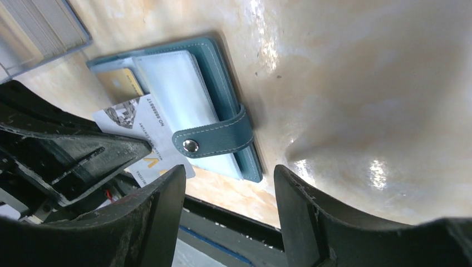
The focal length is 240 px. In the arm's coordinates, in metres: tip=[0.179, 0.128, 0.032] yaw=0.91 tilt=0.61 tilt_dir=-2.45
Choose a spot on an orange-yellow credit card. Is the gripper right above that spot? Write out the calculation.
Orange-yellow credit card: pixel (118, 82)
Where the gripper would land: (242, 154)
Gap right in the image ≈ -0.114 m
Gap up in the image ≈ 0.018 m
Image right, in the arm's axes = (cos(yaw), sin(yaw)) = (cos(0.91), sin(0.91)) = (0.614, 0.790)
Image up, in the arm's axes = (-sin(yaw), cos(yaw)) = (-0.790, 0.614)
Move = gap right × image right + gap up × image up = -0.114 × (0.614, 0.790) + 0.018 × (-0.790, 0.614) = (-0.084, -0.079) m
New position = tip + move = (0.179, 0.128) + (-0.084, -0.079) = (0.095, 0.049) m
Length of the move = √((-0.084)² + (-0.079)²) = 0.115 m
Lined up (within 0.02 m)? 0.115 ≥ 0.02, so no
